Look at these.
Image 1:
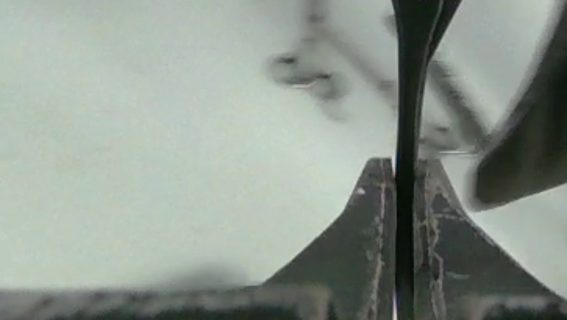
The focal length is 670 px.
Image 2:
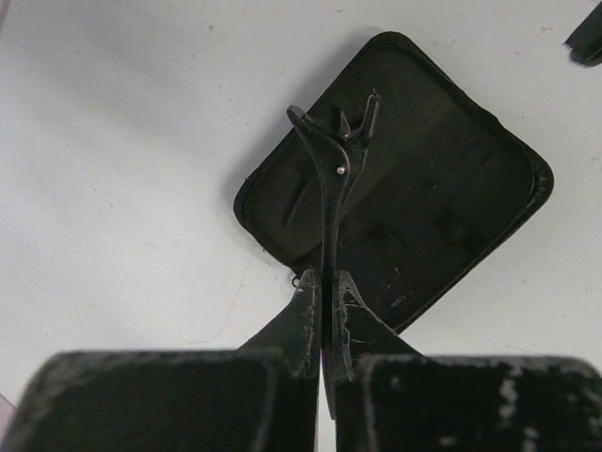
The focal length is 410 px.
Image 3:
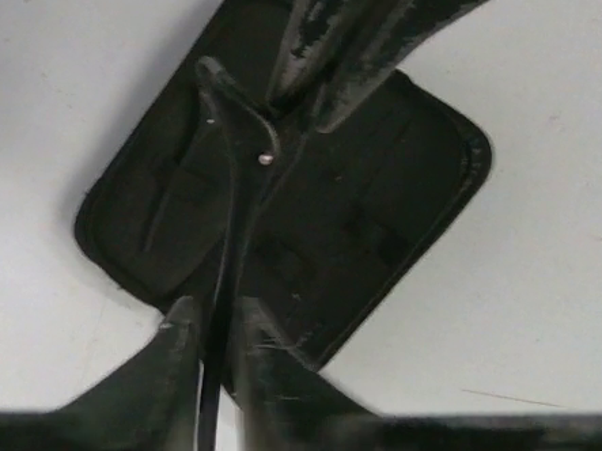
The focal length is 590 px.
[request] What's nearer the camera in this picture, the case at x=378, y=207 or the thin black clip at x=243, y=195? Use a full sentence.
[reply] In the depth comparison of the case at x=378, y=207 and the thin black clip at x=243, y=195, the closer one is the thin black clip.
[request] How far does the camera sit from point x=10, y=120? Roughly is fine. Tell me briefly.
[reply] The camera is separated from point x=10, y=120 by 410 millimeters.
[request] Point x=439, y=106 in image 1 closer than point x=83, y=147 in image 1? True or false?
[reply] false
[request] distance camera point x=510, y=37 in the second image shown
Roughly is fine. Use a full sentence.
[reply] The camera is separated from point x=510, y=37 in the second image shown by 304 millimeters.
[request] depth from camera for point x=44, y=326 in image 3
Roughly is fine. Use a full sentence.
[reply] The distance between the camera and point x=44, y=326 in image 3 comes out to 416 millimeters.
